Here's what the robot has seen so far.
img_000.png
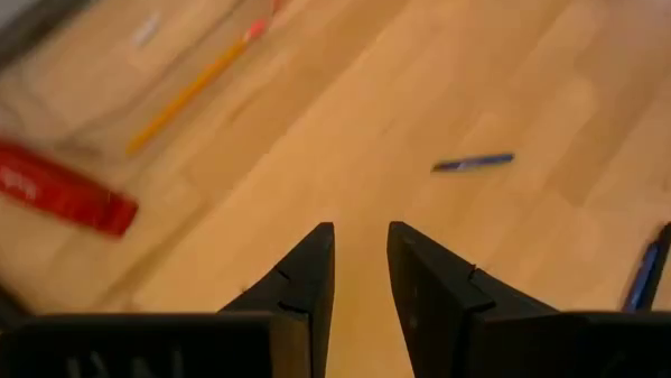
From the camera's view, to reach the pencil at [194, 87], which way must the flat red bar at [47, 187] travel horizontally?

Right

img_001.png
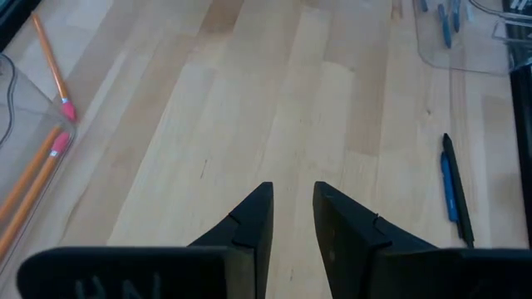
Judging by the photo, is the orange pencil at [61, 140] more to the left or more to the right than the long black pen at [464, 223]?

Left

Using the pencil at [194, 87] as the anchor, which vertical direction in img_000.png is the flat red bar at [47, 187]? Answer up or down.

Down

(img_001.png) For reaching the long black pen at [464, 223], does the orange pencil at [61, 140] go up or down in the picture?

Down

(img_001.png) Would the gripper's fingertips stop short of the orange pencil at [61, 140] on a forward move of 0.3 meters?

No

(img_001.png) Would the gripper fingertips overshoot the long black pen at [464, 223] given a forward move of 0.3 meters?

Yes

